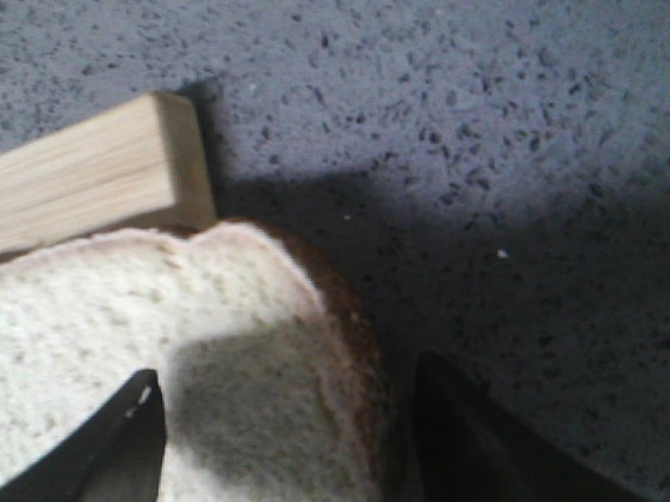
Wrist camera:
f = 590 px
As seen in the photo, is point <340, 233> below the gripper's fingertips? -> No.
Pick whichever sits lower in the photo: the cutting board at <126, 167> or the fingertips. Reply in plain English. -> The fingertips are lower in the photo.
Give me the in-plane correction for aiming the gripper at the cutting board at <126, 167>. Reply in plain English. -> Shift 4.5 centimeters to the left and 3.5 centimeters up.
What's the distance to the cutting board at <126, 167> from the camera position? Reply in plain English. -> Estimated at 15.7 centimeters.
